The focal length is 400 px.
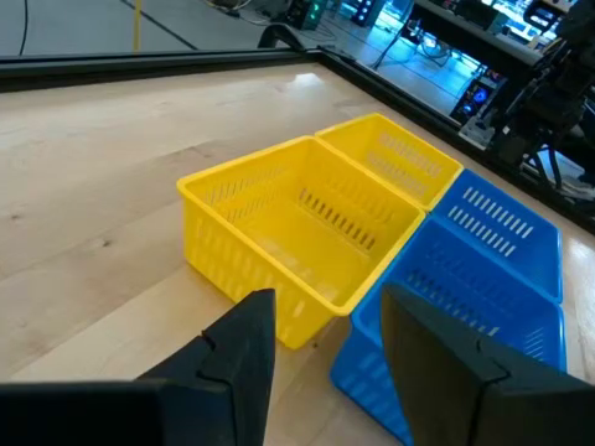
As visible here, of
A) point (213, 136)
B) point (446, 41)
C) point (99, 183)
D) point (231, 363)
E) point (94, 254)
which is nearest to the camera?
point (231, 363)

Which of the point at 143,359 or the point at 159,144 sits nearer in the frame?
the point at 143,359

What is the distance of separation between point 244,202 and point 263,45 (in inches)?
19.57

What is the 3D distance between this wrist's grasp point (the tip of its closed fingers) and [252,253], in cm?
9.5

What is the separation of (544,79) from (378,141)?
0.318 metres

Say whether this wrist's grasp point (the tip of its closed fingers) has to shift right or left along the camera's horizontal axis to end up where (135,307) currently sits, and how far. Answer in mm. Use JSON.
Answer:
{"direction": "left", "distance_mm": 93}

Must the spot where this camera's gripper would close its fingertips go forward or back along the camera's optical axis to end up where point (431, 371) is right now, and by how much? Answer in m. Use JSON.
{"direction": "back", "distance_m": 0.034}

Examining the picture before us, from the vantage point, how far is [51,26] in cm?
213.8

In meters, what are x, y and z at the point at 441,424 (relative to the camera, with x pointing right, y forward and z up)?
(0.026, 0.072, -0.036)

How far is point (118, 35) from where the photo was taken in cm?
240.5

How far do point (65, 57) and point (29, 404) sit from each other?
38.5 centimetres

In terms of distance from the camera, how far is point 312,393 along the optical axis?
21.5cm

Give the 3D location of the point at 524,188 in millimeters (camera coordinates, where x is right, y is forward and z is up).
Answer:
(362, 645, 54)

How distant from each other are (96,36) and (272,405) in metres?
2.622

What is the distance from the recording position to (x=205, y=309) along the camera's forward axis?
22.6 centimetres

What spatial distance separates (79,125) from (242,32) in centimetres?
344.0

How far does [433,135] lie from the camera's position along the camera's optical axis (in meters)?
0.673

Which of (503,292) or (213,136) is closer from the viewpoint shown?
(503,292)

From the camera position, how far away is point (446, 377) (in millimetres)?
70

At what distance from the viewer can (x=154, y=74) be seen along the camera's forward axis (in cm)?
41.7

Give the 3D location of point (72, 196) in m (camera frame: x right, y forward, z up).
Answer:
(-0.142, 0.249, 0.017)

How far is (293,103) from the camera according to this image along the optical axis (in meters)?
0.526

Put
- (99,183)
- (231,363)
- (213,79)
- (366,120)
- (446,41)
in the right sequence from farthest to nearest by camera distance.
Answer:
(446,41) > (213,79) > (366,120) > (99,183) > (231,363)

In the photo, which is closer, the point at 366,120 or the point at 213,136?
the point at 213,136

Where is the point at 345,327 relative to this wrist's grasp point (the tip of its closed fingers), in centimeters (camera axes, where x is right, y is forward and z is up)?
(2.3, 14.9, -4.7)

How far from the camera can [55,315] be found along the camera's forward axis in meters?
0.188

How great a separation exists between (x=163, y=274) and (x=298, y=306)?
8.6 cm
